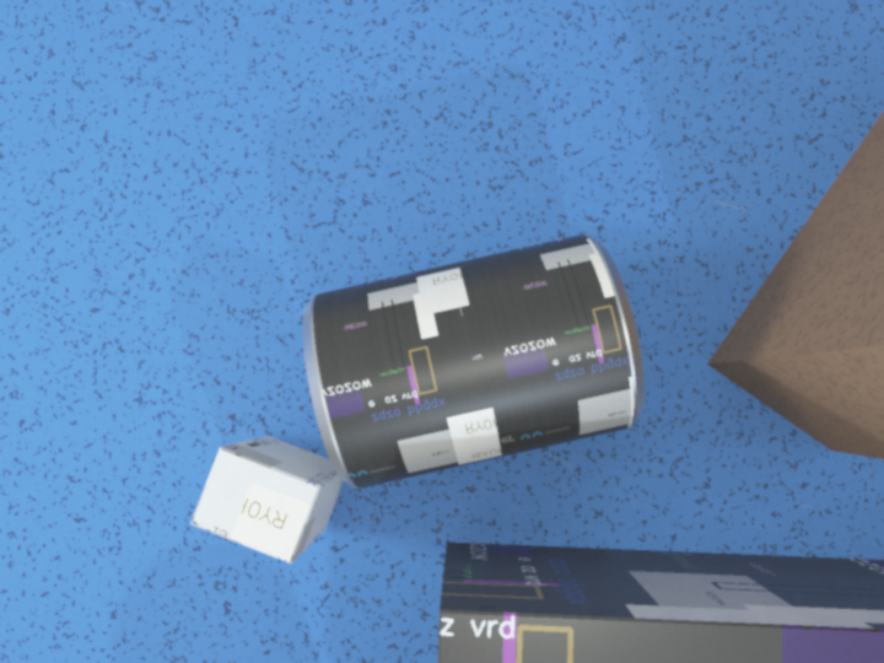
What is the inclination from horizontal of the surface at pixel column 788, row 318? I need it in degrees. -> 90°
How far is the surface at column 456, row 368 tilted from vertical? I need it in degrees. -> 87°
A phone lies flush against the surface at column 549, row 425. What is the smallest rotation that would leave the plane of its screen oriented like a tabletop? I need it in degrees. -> 50°
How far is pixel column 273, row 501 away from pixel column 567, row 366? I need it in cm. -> 10.8cm
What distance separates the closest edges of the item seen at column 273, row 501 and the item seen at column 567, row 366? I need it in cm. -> 0.4cm
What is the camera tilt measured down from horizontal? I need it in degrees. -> 85°
